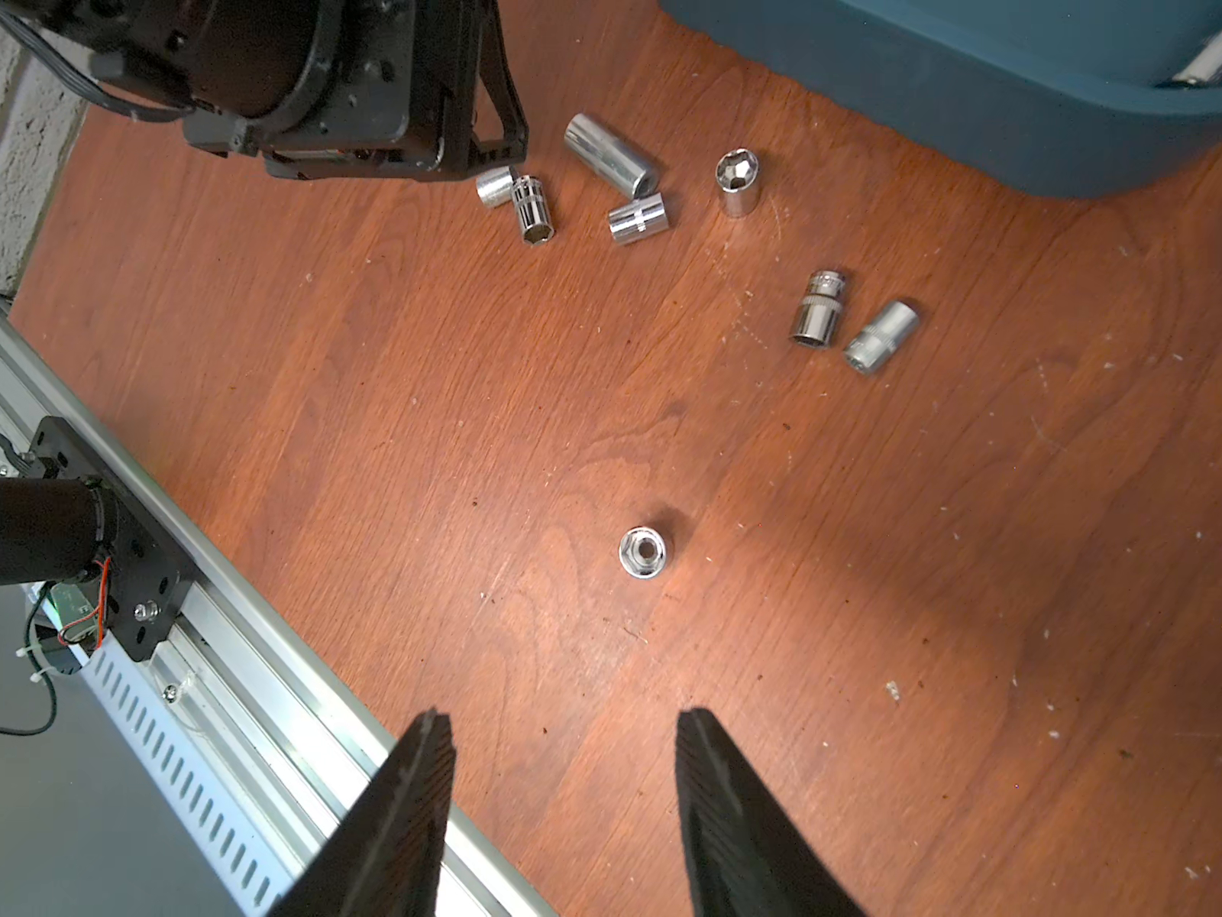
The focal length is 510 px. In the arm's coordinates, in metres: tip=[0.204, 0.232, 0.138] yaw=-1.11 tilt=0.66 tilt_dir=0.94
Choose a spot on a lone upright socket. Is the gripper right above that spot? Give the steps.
Lone upright socket: pixel (642, 551)
Where the gripper would land: (679, 617)
Error right in the picture ≈ -0.014 m
Error up in the picture ≈ 0.026 m
Picture right, in the arm's axes = (cos(yaw), sin(yaw)) = (cos(-1.11), sin(-1.11)) = (0.445, -0.896)
Picture up, in the arm's axes = (-sin(yaw), cos(yaw)) = (0.896, 0.445)
Move = error right × picture right + error up × picture up = -0.014 × (0.445, -0.896) + 0.026 × (0.896, 0.445) = (0.017, 0.024) m
Target = tip + move = (0.204, 0.232) + (0.017, 0.024) = (0.221, 0.256) m
Distance to move = √(0.017² + 0.024²) = 0.029 m
Lined up (within 0.02 m)? 0.029 ≥ 0.02, so no
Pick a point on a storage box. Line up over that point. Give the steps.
Storage box: pixel (968, 95)
Where the gripper would land: (679, 617)
Error right in the picture ≈ 0.096 m
Error up in the picture ≈ 0.158 m
Picture right, in the arm's axes = (cos(yaw), sin(yaw)) = (cos(-1.11), sin(-1.11)) = (0.445, -0.896)
Picture up, in the arm's axes = (-sin(yaw), cos(yaw)) = (0.896, 0.445)
Move = error right × picture right + error up × picture up = 0.096 × (0.445, -0.896) + 0.158 × (0.896, 0.445) = (0.184, -0.016) m
Target = tip + move = (0.204, 0.232) + (0.184, -0.016) = (0.388, 0.216) m
Distance to move = √(0.184² + (-0.016)²) = 0.185 m
Lined up to begin with (within 0.02 m)? 0.185 ≥ 0.02, so no
